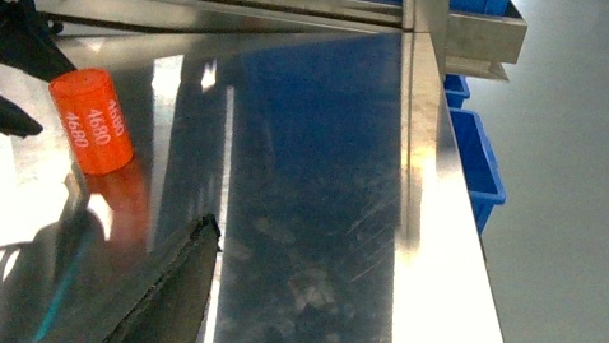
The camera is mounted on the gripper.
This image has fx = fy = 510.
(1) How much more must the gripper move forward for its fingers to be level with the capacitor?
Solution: Around 27.9 cm
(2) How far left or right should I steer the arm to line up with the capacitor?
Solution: Left: 24.6 cm
